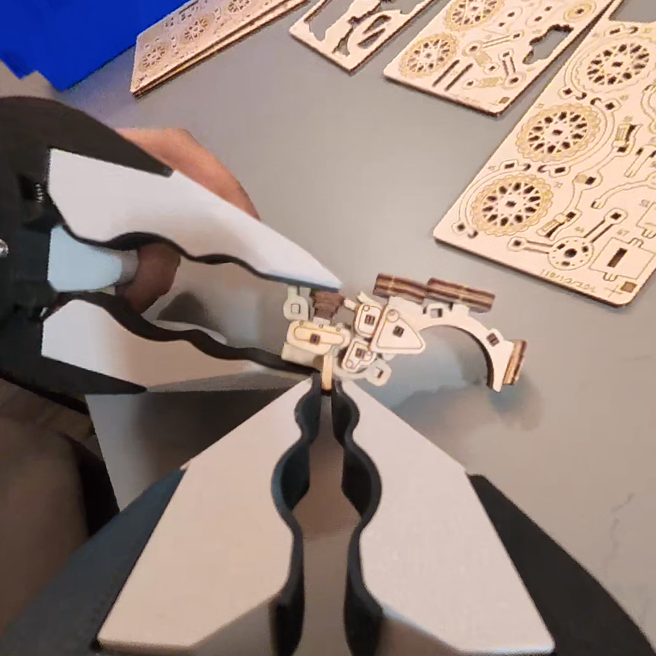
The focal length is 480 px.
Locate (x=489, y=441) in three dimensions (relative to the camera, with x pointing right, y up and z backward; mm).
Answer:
(61, -44, -175)

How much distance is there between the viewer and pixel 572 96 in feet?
0.808

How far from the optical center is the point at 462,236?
0.229 m

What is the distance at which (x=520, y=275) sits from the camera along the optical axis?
0.208 meters

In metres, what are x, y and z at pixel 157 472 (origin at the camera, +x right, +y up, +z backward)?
(-0.086, -0.075, -0.233)

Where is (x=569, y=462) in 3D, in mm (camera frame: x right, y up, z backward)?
(84, -48, -160)

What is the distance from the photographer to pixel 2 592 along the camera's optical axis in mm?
190

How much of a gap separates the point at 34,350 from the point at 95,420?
106 mm

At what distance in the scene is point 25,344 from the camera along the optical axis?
179mm

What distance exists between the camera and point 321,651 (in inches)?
6.13

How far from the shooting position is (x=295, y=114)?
1.117 feet

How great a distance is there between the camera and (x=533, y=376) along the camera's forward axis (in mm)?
182

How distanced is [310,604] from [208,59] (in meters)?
0.418

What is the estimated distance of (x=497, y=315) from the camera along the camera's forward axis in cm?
20.3
